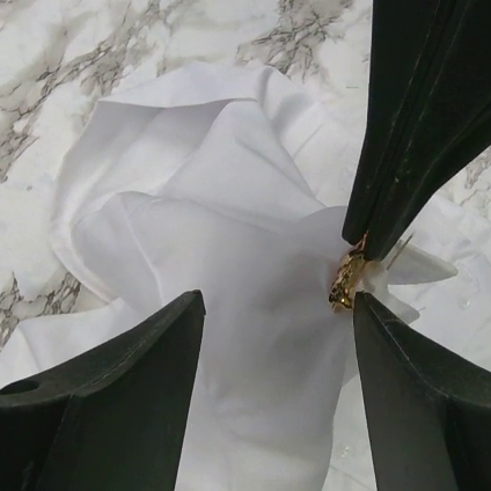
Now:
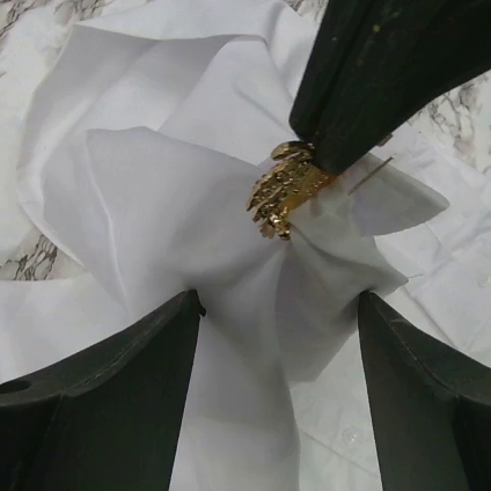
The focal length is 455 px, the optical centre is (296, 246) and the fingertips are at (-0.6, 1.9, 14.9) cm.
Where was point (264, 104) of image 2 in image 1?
[261, 151]
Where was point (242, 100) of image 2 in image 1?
[242, 148]
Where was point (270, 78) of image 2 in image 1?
[264, 130]
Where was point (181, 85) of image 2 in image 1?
[187, 140]
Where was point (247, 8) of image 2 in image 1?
[241, 76]
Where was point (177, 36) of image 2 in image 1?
[183, 103]
